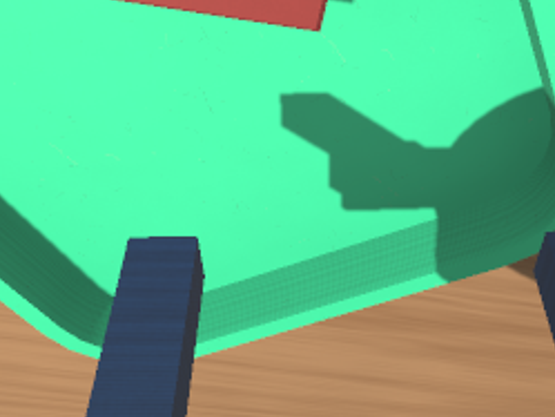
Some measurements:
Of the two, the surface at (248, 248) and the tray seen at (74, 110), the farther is the surface at (248, 248).
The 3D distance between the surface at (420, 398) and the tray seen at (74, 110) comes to 192 millimeters.
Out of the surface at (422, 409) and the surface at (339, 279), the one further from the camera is the surface at (422, 409).
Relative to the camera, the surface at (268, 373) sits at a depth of 286 millimeters.
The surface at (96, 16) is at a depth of 166 millimeters.
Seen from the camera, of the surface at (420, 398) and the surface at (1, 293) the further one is the surface at (420, 398).
